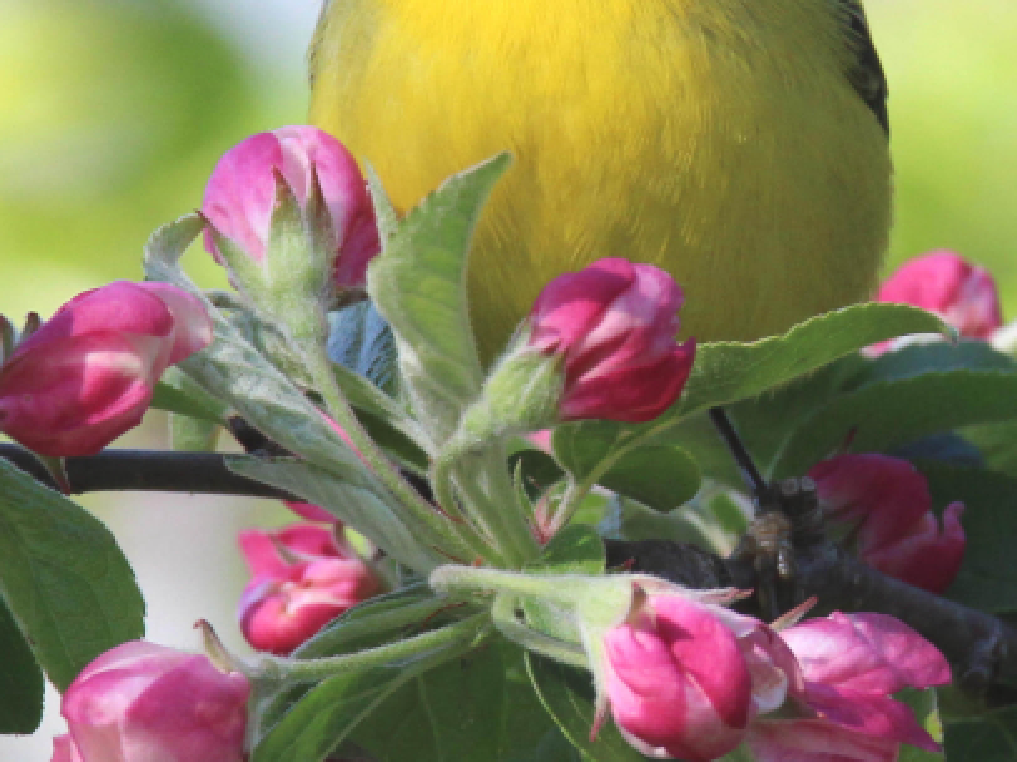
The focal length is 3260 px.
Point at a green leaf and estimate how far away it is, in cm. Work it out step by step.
Location: (437, 294)
Opposite edges: (434, 437), (444, 181)
Size in pixels = √((444 - 434)² + (437 - 181)²) = 256 px
Real size ≈ 1.7 cm
Depth = focal length × real size / size in pixels = 3260 × 1.7 / 256 = 21.6 cm
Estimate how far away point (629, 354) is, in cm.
22.5
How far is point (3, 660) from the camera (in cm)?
23.7
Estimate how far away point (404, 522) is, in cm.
23.1
